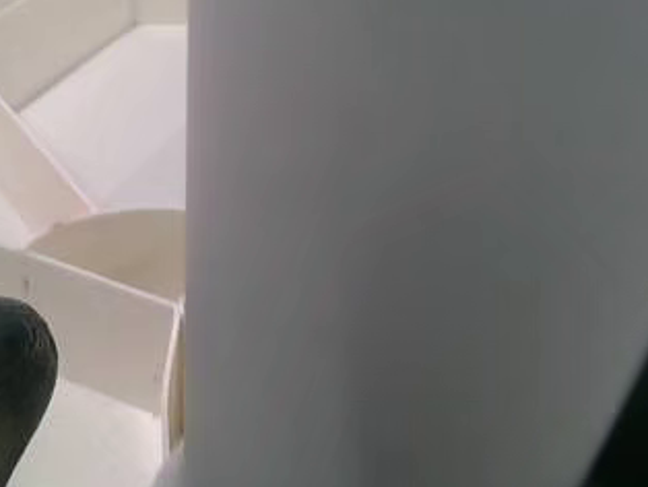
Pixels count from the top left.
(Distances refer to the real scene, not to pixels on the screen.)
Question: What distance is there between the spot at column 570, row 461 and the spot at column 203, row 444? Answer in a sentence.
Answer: The distance separating the spot at column 570, row 461 and the spot at column 203, row 444 is roughly 3.0cm.

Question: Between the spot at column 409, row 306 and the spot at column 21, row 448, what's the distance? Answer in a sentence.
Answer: Going straight from the spot at column 409, row 306 to the spot at column 21, row 448 covers 4.5cm.

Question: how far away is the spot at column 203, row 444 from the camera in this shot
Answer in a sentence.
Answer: The spot at column 203, row 444 is at a depth of 7.3cm.

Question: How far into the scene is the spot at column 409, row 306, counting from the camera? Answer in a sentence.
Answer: Measured from the camera, the spot at column 409, row 306 is 5.5cm away.

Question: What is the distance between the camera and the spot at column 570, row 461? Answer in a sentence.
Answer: Seen from the camera, the spot at column 570, row 461 lies at a depth of 6.8cm.

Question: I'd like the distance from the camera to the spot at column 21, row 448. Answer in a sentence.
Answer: The depth of the spot at column 21, row 448 is 7.9cm.

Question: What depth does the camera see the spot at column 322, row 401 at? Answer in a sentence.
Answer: Judging by eye, the spot at column 322, row 401 is 5.9cm from the camera.

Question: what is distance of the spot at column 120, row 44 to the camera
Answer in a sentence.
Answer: The z-distance from the camera to the spot at column 120, row 44 is 27.0cm.

